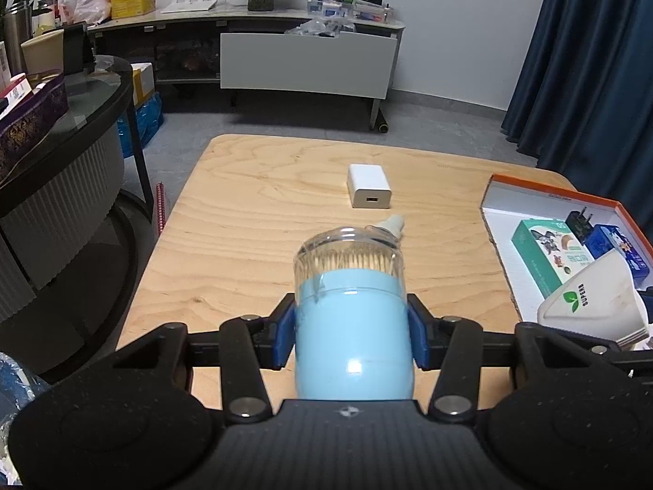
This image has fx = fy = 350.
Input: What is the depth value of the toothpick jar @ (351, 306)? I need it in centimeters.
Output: 12.0 centimeters
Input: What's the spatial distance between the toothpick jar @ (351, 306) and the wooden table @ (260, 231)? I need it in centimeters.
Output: 22.3 centimeters
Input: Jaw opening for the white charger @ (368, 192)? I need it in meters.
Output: 0.046 meters
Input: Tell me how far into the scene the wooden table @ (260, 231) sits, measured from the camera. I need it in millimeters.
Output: 325 millimeters
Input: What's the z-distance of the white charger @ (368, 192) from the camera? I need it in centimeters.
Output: 36.1 centimeters
